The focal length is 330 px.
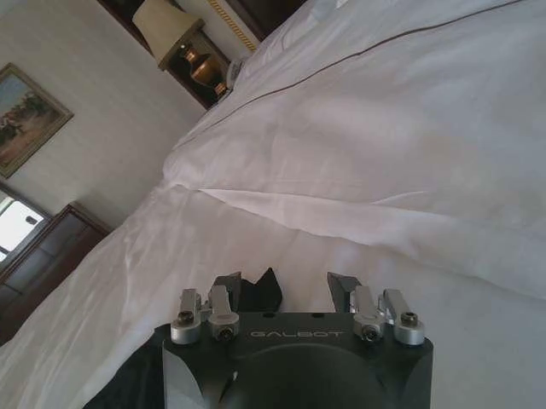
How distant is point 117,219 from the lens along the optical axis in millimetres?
3285

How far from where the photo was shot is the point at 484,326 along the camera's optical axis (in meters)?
0.145

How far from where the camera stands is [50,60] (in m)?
2.952

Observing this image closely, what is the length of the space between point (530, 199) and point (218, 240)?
33.4 cm

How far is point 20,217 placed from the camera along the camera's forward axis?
291.3 centimetres

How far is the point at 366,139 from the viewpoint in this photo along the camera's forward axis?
245 mm

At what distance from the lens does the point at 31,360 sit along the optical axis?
0.774 m

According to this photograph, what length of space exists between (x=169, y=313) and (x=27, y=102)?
11.081 ft

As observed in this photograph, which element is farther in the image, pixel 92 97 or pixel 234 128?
pixel 92 97

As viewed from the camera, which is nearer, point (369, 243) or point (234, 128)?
point (369, 243)

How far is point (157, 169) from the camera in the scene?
3.405 metres

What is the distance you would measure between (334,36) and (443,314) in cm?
41.2

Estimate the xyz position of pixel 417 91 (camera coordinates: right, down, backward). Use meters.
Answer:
(0.102, -0.080, -0.229)

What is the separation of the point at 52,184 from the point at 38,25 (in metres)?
1.396

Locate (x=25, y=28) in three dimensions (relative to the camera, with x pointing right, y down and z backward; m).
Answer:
(-2.108, -1.543, -2.862)

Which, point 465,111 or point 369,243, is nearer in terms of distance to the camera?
point 465,111

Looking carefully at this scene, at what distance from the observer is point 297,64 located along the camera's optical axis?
0.523 meters

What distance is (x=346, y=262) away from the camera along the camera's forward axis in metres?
0.238

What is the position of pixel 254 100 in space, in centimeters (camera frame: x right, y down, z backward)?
(-2.6, -18.8, -59.2)

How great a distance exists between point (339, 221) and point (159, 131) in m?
3.450

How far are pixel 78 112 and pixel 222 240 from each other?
3.293 meters

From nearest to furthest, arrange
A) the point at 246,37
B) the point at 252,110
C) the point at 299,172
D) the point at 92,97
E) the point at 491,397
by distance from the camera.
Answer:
the point at 491,397, the point at 299,172, the point at 252,110, the point at 246,37, the point at 92,97

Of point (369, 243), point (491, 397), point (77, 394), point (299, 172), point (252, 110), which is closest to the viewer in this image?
point (491, 397)
